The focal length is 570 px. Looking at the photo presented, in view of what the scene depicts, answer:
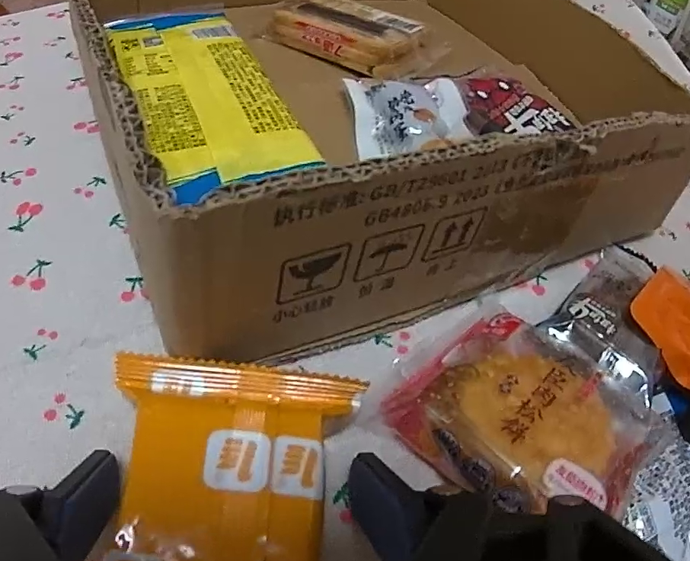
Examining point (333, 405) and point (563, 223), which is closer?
point (333, 405)

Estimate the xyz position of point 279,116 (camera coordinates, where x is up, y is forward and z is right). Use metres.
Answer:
(0.064, 0.215, -0.024)

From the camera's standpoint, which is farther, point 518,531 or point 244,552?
point 244,552

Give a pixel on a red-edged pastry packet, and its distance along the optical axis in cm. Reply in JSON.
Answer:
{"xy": [521, 419], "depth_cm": 16.0}

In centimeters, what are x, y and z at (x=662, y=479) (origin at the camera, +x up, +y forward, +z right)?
(-6.5, 17.0, 11.6)

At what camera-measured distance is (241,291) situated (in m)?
0.141

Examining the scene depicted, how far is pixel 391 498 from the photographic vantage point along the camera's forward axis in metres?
0.115

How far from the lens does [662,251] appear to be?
0.268m

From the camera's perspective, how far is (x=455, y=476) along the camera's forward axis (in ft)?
0.506

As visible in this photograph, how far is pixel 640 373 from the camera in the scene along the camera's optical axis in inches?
7.50

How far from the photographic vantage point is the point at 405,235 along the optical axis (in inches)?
6.29

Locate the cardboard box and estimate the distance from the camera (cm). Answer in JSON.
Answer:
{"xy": [395, 244], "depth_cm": 16.0}

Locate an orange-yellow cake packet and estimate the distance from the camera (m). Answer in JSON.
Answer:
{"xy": [235, 503], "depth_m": 0.124}

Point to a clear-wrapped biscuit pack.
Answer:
(353, 32)

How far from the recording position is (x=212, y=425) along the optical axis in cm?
13.7

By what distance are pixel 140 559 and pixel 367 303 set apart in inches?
4.03

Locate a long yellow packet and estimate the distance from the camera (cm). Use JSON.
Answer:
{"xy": [212, 99], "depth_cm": 21.6}

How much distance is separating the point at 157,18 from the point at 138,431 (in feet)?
0.768

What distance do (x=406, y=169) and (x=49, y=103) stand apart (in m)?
0.214

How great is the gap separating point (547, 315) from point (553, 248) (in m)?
0.027

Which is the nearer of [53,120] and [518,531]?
[518,531]

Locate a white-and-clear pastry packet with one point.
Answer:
(403, 116)

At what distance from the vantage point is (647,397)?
18.5 cm
